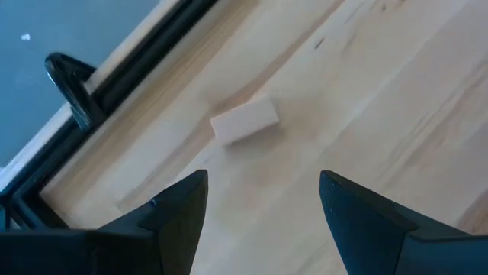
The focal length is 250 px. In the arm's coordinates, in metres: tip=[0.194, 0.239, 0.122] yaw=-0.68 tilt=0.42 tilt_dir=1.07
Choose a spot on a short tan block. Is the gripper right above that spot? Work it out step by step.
Short tan block: pixel (244, 121)
Spot straight below the gripper: (267, 168)
Gap right in the picture: about -0.022 m
Gap up in the picture: about 0.044 m
Picture right, in the arm's axes = (cos(yaw), sin(yaw)) = (cos(-0.68), sin(-0.68)) = (0.778, -0.629)
Picture up, in the arm's axes = (-sin(yaw), cos(yaw)) = (0.629, 0.778)
Move = gap right * picture right + gap up * picture up = -0.022 * (0.778, -0.629) + 0.044 * (0.629, 0.778) = (0.011, 0.048) m
Target = tip + move = (0.194, 0.239) + (0.011, 0.048) = (0.205, 0.287) m
Length of the move = sqrt(0.011^2 + 0.048^2) = 0.049 m
Lined up (within 0.02 m)? 0.049 >= 0.02, so no
